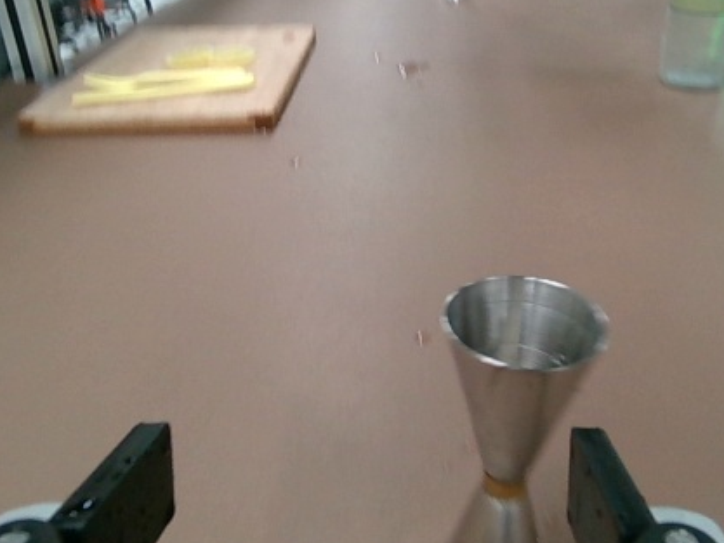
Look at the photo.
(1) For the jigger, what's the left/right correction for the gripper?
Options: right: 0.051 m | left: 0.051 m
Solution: right: 0.051 m
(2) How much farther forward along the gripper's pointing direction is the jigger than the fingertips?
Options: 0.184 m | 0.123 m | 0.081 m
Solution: 0.081 m
